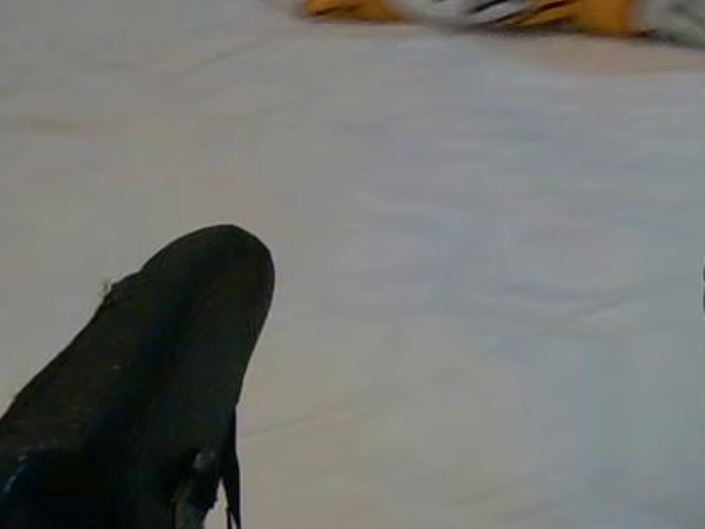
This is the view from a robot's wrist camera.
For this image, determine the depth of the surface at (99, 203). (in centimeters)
Estimated at 53.8 cm.
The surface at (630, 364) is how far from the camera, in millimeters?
Close to 340 mm.
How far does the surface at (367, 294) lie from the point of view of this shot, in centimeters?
Roughly 41.1 cm.
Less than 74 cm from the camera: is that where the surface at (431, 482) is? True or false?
True
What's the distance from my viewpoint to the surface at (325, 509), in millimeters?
Maybe 315 mm.
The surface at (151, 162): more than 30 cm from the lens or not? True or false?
True
